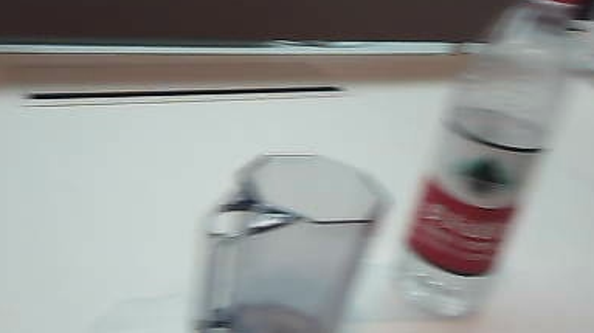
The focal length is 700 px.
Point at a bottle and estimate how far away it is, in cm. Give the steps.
Location: (503, 107)
Opposite edges: (444, 126), (535, 161)
Apparent span = sqrt((535 - 444)**2 + (161 - 126)**2) = 97 px
Physical span ~ 5.8 cm
Depth = focal length * physical span / apparent span = 700 * 5.8 / 97 = 41.9 cm
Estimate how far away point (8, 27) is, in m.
0.80
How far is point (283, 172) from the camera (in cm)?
41.2
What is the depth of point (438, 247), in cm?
45.8
